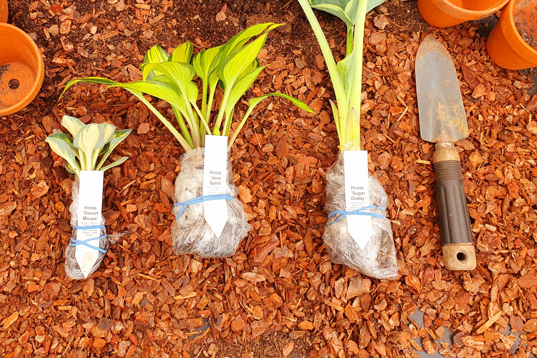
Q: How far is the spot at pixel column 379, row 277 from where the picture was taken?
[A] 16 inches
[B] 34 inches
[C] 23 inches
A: [C] 23 inches
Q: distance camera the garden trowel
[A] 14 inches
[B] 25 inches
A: [B] 25 inches
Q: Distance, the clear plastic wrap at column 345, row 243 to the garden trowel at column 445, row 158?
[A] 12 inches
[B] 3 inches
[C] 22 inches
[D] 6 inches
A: [D] 6 inches
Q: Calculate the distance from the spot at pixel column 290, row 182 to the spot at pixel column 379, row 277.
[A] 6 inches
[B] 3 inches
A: [A] 6 inches
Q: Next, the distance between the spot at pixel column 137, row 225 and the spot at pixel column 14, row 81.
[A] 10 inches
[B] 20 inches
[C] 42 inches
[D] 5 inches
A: [A] 10 inches
